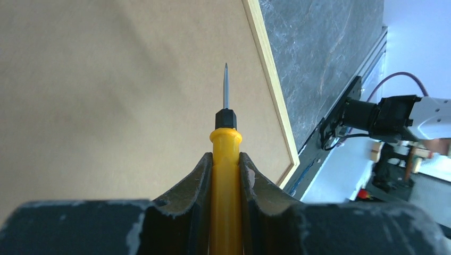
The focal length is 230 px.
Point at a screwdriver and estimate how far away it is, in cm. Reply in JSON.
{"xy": [226, 241], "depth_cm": 9.4}
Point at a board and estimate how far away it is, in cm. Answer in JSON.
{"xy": [111, 64], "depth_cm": 16.0}
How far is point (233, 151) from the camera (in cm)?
12.7
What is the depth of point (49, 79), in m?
0.138
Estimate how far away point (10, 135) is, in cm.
13.3
